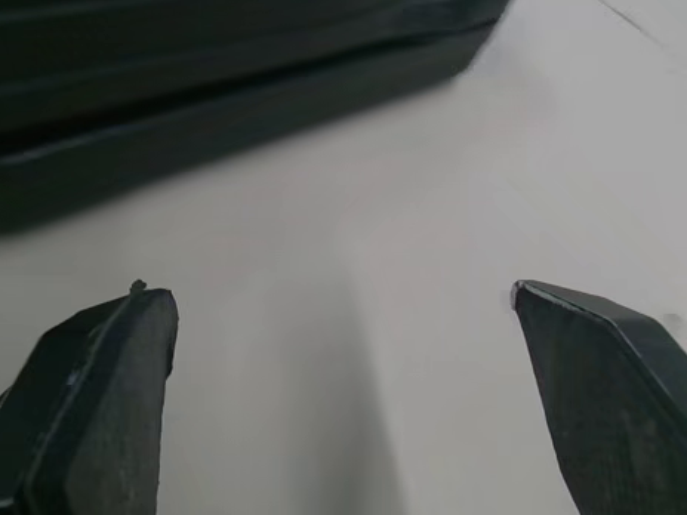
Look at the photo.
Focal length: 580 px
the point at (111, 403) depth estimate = 2.5 inches.
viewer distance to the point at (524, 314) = 3.9 inches.
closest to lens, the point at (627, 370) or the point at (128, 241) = The point at (627, 370).
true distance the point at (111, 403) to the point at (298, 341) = 2.8 inches.
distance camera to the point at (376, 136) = 7.1 inches.
